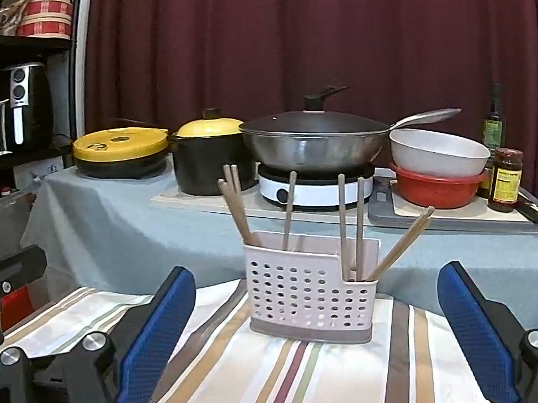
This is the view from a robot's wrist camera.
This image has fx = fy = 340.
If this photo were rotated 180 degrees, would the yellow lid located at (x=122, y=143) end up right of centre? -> Yes
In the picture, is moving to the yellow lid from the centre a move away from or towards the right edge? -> Away from
